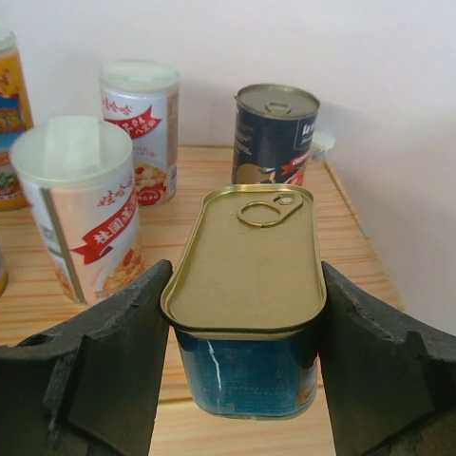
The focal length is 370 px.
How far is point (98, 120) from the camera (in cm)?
23.7
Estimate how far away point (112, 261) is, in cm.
25.1
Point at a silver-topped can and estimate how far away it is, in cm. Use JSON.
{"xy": [275, 113], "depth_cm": 31.1}
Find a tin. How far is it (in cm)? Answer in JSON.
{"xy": [72, 161], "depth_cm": 20.3}
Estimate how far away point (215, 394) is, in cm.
12.3
